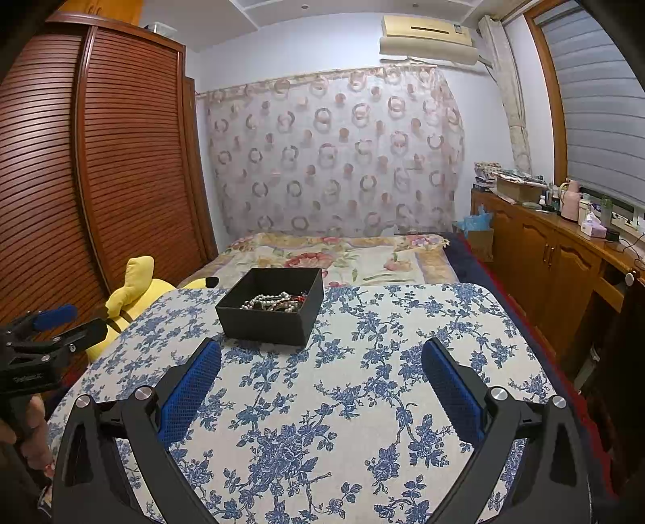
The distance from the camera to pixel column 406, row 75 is 1535mm.
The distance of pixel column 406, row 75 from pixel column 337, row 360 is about 2288mm.
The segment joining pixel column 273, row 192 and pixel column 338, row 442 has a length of 2199mm.
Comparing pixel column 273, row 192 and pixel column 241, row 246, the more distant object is pixel column 273, row 192.
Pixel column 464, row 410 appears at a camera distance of 64mm.
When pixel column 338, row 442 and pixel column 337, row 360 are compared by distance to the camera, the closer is pixel column 338, row 442.
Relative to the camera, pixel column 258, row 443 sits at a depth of 195mm.
